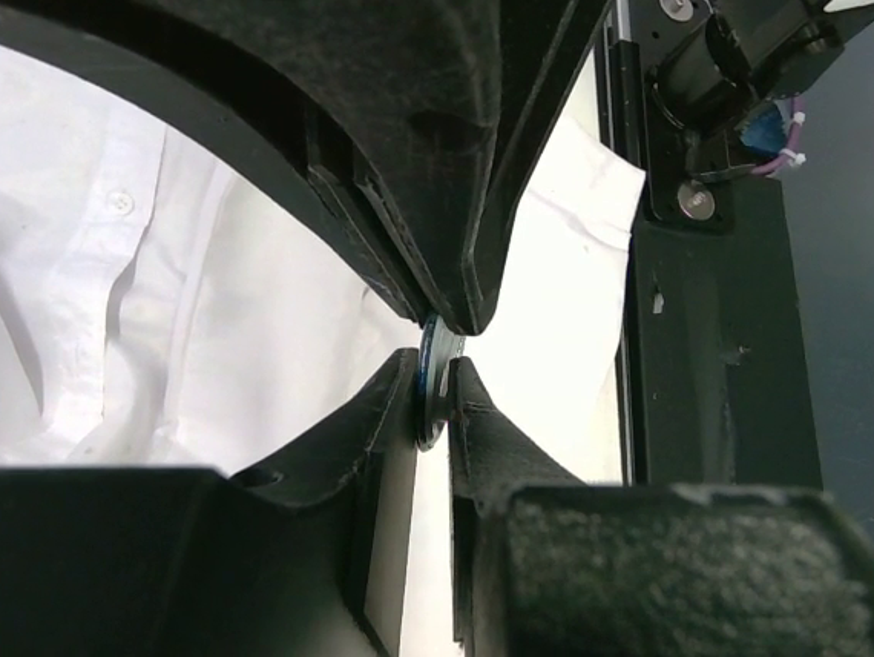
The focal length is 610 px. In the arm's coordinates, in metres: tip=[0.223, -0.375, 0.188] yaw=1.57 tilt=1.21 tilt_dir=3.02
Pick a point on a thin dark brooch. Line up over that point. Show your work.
Thin dark brooch: pixel (428, 409)
Going straight down, the gripper lands at: (432, 364)
Offset right in the picture ~ -0.012 m
Offset up in the picture ~ -0.016 m
Picture right, in the arm's axes = (cos(yaw), sin(yaw)) = (cos(1.57), sin(1.57)) = (0.001, 1.000)
Picture up, in the arm's axes = (-sin(yaw), cos(yaw)) = (-1.000, 0.001)
Move = offset right * picture right + offset up * picture up = -0.012 * (0.001, 1.000) + (-0.016) * (-1.000, 0.001) = (0.016, -0.012) m
New position = tip + move = (0.223, -0.375) + (0.016, -0.012) = (0.239, -0.387) m
Length of the move = sqrt(0.016**2 + (-0.012)**2) = 0.02000 m
Lined up before moving (within 0.02 m)? 0.02000 >= 0.02, so no
